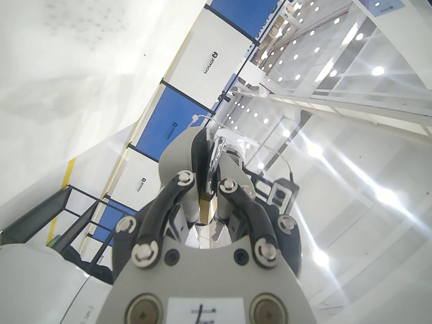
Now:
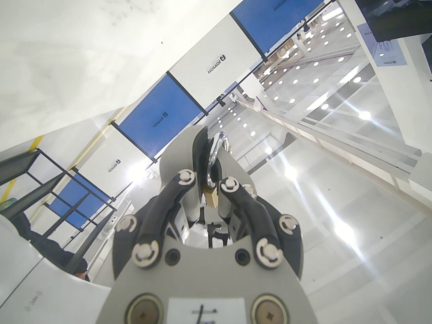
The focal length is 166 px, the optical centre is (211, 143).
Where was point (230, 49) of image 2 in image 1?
[220, 44]
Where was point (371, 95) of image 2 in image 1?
[379, 48]
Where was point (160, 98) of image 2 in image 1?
[166, 110]
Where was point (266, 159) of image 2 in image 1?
[286, 143]
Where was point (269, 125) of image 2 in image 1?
[280, 107]
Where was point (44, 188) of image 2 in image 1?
[83, 219]
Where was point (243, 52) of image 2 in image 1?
[234, 43]
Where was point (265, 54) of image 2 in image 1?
[256, 39]
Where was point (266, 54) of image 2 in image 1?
[256, 38]
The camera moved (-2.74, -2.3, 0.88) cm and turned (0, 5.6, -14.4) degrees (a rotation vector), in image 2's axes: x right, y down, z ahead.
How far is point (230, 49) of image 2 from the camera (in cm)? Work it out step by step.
Match in image 1: (220, 44)
Lens distortion: small
With the camera's turn undone = (220, 44) rotated by (0, -5.6, 14.4) degrees = (228, 48)
Shift in x = 228 - 230 = -2 px, too small to triangulate
Depth by eye ≈ 293.1 cm
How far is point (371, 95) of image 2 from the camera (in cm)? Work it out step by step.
Match in image 1: (379, 48)
Lens distortion: too large to triangulate
Depth by eye ≈ 652.0 cm
